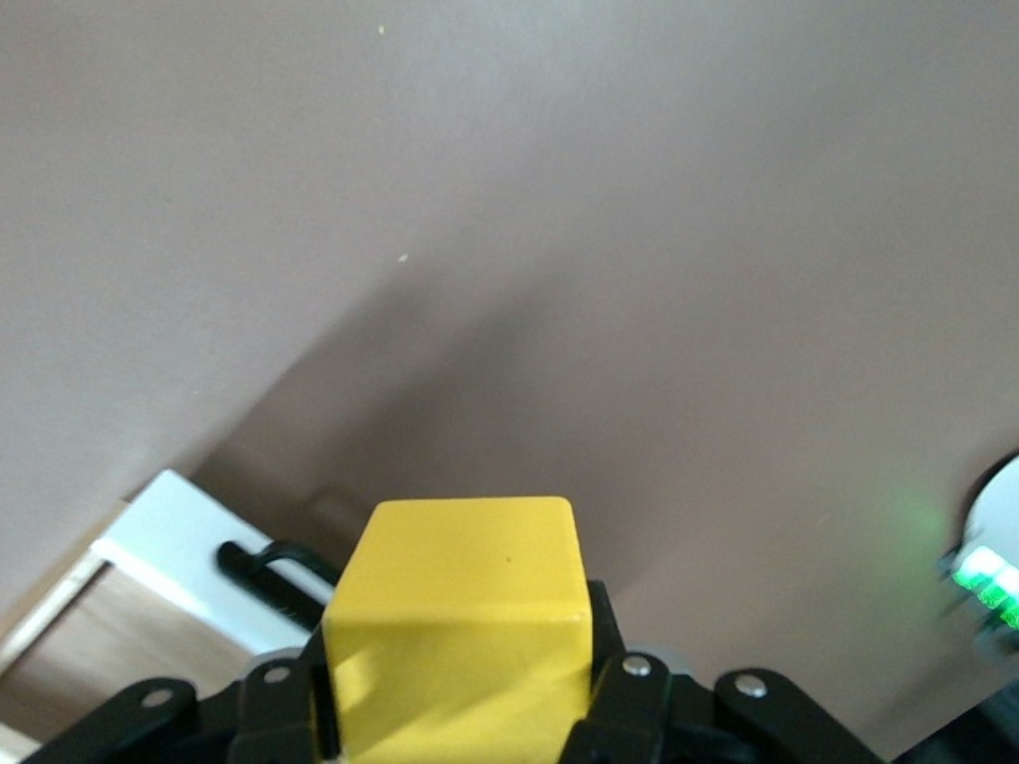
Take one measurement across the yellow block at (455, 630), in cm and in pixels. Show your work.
Real size ~ 5.1 cm
Edge pixels: (322, 630), (591, 630)
Size in the image = 591 - 322 = 269 px
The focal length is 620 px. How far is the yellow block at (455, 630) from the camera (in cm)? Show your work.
Distance = focal length * real size / size in the image = 620 * 5.1 / 269 = 11.8 cm
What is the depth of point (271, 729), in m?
0.093
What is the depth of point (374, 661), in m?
0.116
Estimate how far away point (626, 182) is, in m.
0.449
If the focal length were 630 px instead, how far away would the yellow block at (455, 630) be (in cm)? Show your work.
Distance = focal length * real size / size in the image = 630 * 5.1 / 269 = 11.9 cm
